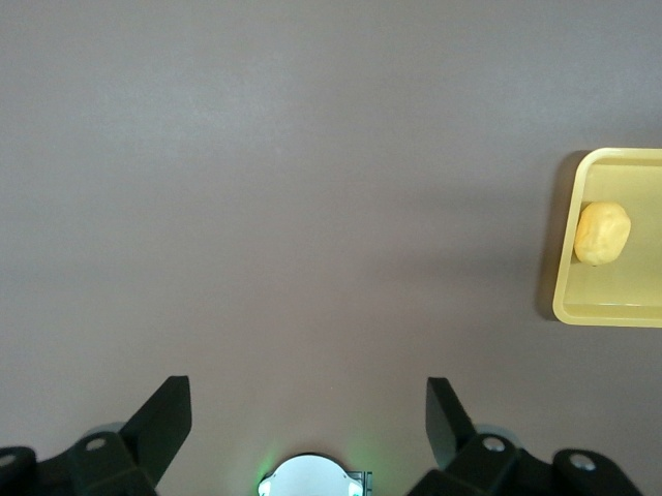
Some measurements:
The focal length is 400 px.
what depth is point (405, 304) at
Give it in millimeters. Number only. 621
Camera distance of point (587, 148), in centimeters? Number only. 55.4
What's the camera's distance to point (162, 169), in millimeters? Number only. 586
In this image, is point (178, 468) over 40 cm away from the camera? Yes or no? yes
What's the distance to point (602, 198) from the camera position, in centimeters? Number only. 56.8
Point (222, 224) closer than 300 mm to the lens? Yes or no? no
